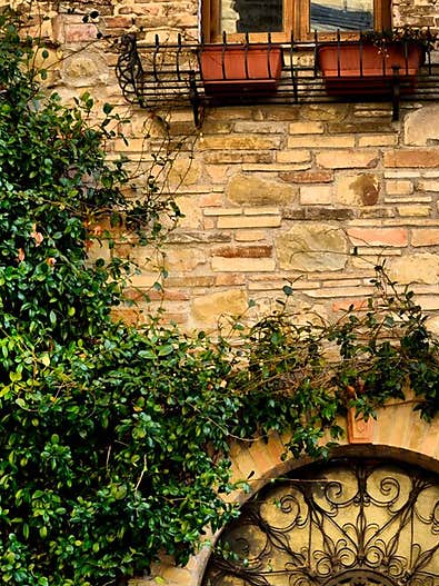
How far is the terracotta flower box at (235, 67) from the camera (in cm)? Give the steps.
Endpoints: (199, 69), (282, 69)
True size ≈ 35.6 cm
Size in pixels = 282 - 199 = 83 px
Focal length ≈ 1310 px
Distance from the camera = focal length * true size / size in pixels = 1310 * 35.6 / 83 = 561.9 cm
